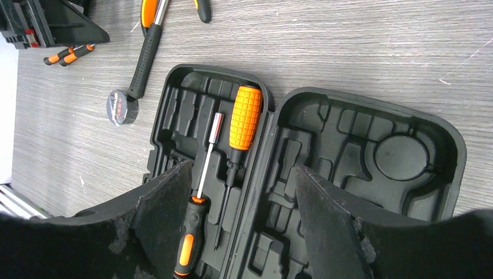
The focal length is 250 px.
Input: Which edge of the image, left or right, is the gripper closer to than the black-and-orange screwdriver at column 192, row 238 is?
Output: right
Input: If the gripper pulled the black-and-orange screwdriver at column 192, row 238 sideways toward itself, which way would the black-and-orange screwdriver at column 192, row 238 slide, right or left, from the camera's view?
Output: right
